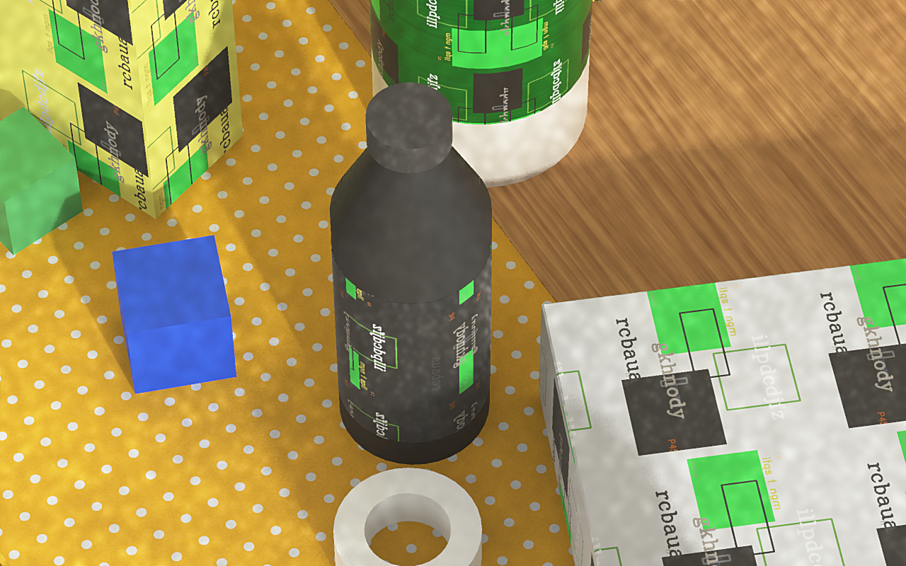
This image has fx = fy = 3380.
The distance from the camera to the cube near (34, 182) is 4.3 ft.
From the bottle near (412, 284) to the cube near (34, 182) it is 0.7 ft.
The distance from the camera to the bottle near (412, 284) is 3.9 ft.
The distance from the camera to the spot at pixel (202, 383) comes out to 4.3 ft.
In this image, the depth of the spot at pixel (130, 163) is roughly 4.4 ft.
